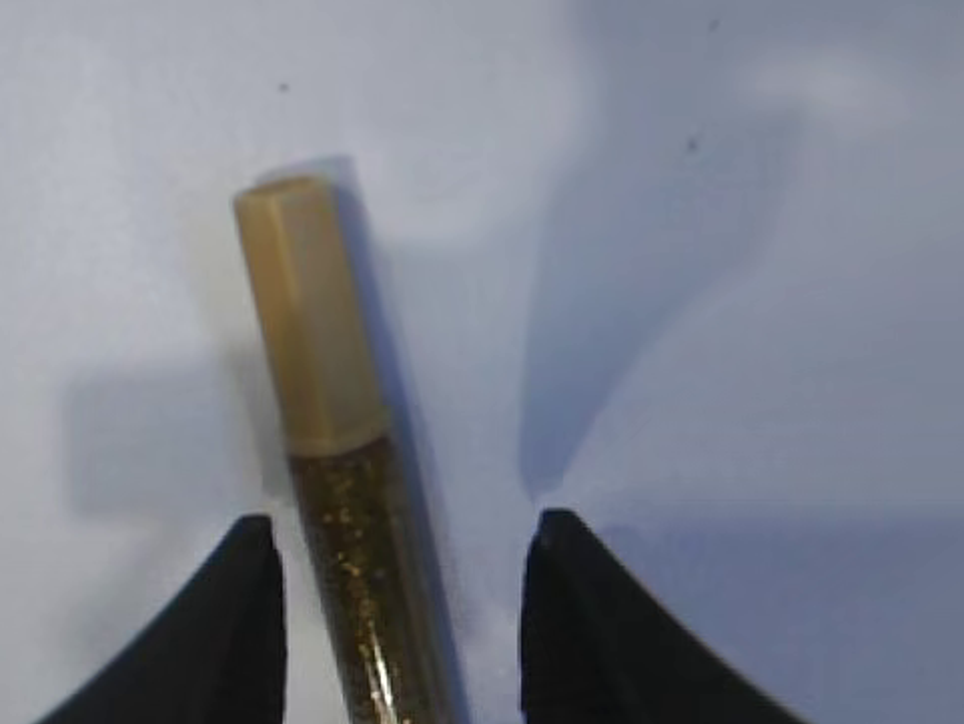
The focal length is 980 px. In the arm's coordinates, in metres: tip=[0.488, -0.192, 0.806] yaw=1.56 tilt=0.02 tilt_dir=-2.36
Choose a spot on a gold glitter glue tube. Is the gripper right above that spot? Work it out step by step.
Gold glitter glue tube: at (353, 556)
Going straight down, the gripper lands at: (397, 526)
Gap right in the image ≈ -0.005 m
Gap up in the image ≈ -0.003 m
Image right, in the arm's axes = (cos(yaw), sin(yaw)) = (cos(1.56), sin(1.56)) = (0.011, 1.000)
Image up, in the arm's axes = (-sin(yaw), cos(yaw)) = (-1.000, 0.011)
Move = gap right * image right + gap up * image up = -0.005 * (0.011, 1.000) + (-0.003) * (-1.000, 0.011) = (0.003, -0.005) m
Goal = tip + move = (0.488, -0.192) + (0.003, -0.005) = (0.491, -0.197) m
Distance to move = sqrt(0.003^2 + (-0.005)^2) = 0.006 m
Lined up (within 0.02 m)? 0.006 < 0.02, so yes
